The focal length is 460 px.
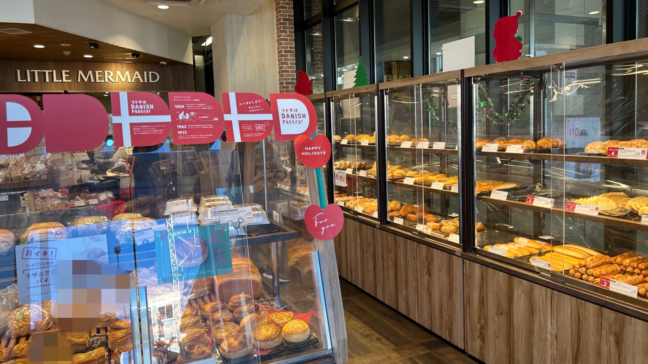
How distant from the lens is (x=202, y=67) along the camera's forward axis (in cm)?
1208

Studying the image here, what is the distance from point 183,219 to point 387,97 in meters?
2.81

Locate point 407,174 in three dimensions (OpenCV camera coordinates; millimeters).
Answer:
(761, -70, 4148)

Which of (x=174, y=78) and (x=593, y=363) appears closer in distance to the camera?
(x=593, y=363)

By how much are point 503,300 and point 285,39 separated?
5.33 metres

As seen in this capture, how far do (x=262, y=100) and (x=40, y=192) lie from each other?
914mm

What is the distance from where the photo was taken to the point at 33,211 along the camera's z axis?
5.63 ft

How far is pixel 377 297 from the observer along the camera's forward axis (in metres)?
4.43

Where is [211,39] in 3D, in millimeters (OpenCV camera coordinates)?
(-1917, -2437, 7809)

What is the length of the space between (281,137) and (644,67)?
6.10 feet

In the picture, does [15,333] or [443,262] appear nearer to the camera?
[15,333]

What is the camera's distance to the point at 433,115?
3738 millimetres

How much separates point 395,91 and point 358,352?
224 cm

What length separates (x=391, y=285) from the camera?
13.7ft

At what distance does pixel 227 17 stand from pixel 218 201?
18.5 ft

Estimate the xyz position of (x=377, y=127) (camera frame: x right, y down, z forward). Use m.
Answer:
(0.50, -0.52, 4.29)

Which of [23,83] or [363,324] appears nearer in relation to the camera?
[363,324]

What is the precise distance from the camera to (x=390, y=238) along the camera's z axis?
13.7 feet

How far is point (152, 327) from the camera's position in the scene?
1.72 metres

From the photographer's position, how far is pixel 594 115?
2.56 m

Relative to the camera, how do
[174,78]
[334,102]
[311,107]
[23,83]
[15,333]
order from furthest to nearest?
[174,78]
[23,83]
[334,102]
[311,107]
[15,333]

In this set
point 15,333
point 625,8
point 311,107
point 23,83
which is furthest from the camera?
point 23,83

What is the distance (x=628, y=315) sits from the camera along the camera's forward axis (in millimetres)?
2217
